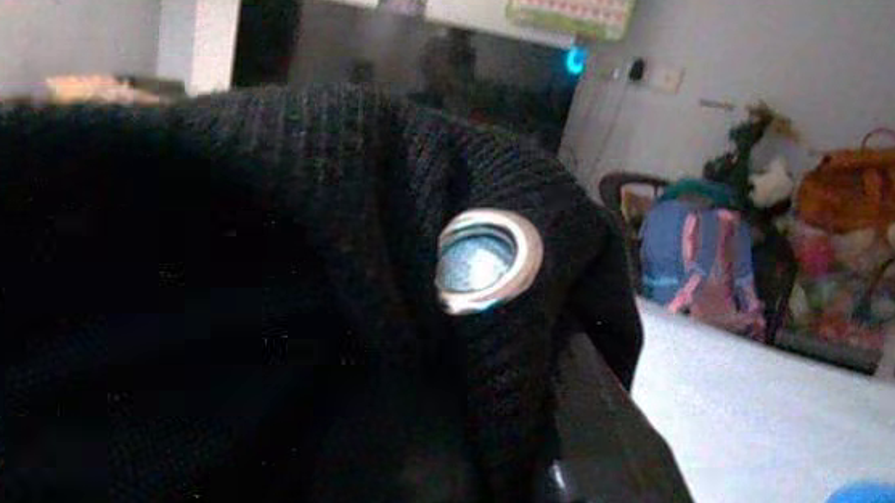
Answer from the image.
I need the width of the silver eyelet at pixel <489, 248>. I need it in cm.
1.1 centimetres
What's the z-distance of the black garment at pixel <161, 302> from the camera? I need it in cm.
7.1 centimetres
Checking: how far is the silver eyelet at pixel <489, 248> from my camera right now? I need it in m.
0.072 metres
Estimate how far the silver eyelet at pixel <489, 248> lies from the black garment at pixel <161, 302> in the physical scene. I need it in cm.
3.6 centimetres
